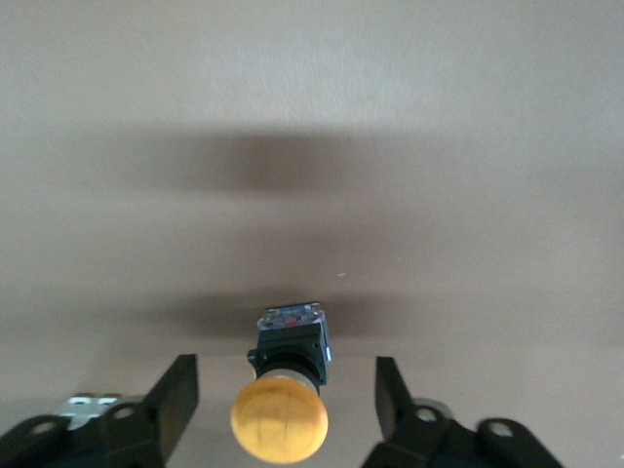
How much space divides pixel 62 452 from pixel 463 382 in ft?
0.685

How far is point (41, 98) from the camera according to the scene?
0.182m

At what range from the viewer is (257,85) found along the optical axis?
0.183 m

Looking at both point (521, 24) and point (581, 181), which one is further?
point (581, 181)

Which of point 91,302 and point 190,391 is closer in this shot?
point 190,391

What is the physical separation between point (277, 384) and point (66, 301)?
0.474 feet

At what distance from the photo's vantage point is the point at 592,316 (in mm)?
222

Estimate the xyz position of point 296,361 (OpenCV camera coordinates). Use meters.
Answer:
(-0.008, 0.055, 0.165)

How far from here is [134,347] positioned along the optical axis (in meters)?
0.218

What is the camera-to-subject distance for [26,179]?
19.2cm

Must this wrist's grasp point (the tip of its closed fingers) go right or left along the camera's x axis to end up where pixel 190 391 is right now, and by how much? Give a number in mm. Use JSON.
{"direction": "left", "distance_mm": 38}

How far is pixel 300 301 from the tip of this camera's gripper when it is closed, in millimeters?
55

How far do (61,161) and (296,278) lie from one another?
135 mm

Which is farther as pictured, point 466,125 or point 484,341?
point 484,341

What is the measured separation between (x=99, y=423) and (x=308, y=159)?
5.48 inches

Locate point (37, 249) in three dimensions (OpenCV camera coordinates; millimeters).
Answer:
(-149, 7, 201)

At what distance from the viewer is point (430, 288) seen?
21.4 cm

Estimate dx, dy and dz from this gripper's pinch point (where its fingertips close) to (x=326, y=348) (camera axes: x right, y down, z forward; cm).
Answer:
(1.7, 0.1, 3.8)

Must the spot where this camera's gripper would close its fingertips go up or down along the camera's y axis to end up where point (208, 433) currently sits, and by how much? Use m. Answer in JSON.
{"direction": "down", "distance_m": 0.065}

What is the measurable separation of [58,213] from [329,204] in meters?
0.143

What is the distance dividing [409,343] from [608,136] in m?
0.154

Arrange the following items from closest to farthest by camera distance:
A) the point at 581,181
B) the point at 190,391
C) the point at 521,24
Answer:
the point at 190,391, the point at 521,24, the point at 581,181

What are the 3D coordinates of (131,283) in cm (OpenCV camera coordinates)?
(-10.2, 2.6, 20.8)

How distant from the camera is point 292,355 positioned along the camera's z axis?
170mm

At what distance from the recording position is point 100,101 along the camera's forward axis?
0.183 m

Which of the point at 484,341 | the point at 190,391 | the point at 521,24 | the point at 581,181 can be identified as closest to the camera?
the point at 190,391

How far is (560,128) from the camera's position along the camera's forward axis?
192mm
